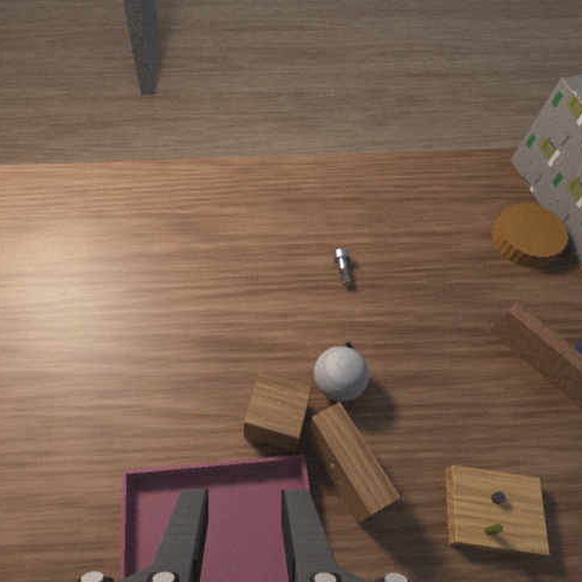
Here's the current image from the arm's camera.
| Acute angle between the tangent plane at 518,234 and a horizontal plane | 0° |
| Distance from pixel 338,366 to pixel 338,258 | 4.9 inches |
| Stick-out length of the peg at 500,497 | 0.3 inches |
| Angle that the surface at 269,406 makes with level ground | 0° |
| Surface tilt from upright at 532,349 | 0° |
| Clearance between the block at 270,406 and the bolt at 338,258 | 4.5 inches |
